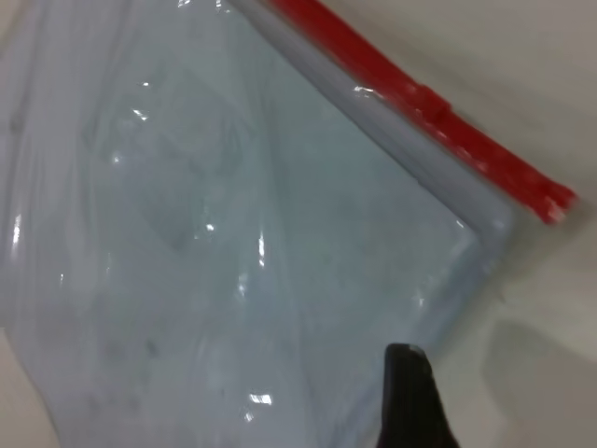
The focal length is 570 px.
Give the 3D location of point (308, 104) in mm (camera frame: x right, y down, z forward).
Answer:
(6, -49, 221)

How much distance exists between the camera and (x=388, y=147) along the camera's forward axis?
0.20 meters

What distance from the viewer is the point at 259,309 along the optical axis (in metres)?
0.22

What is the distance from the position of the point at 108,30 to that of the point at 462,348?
23.2cm

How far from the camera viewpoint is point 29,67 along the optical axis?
329mm

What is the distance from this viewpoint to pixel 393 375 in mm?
108

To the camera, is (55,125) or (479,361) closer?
(479,361)

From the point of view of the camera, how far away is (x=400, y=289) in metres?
0.19

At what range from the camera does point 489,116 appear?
0.18 meters

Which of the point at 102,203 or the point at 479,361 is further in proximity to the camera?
the point at 102,203

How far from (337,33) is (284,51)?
0.03 m

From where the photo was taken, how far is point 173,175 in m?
0.26

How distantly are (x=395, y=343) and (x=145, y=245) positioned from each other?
0.425 feet

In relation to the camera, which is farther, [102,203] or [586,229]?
[102,203]

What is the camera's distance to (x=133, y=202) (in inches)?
10.66

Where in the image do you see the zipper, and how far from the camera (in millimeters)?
(420, 103), 189 millimeters

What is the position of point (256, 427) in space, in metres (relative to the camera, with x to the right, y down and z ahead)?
(-0.014, 0.076, 0.219)

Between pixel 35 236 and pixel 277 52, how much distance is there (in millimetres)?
173
